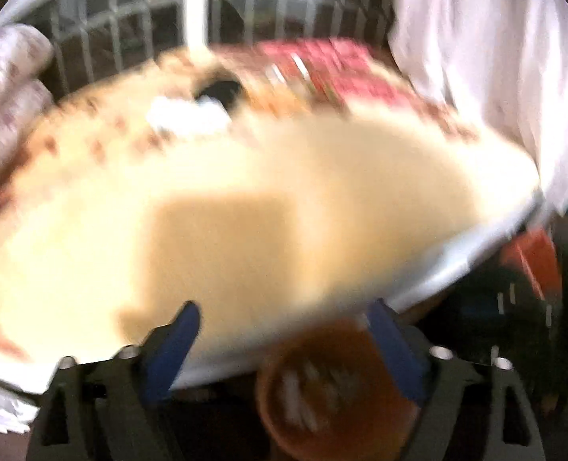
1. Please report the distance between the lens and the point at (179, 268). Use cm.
14 cm or so.
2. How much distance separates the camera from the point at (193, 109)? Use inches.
Roughly 10 in.
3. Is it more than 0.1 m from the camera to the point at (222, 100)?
Yes
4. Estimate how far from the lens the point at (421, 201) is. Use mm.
Close to 192 mm.
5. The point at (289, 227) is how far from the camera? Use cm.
It's roughly 16 cm from the lens.
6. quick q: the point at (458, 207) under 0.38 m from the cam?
Yes
